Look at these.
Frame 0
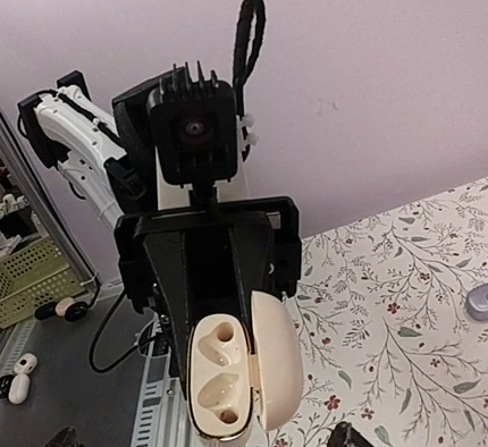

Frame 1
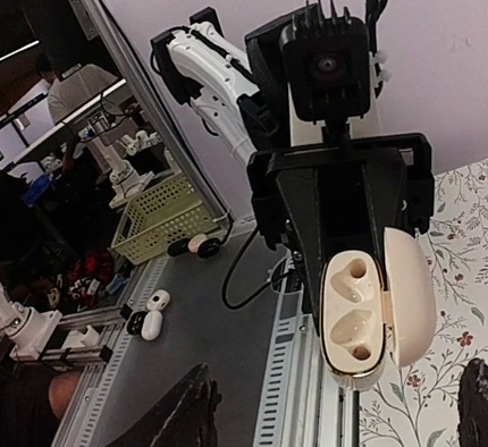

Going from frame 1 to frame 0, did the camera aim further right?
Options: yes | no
yes
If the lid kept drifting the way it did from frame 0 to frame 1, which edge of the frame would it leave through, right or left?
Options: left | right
right
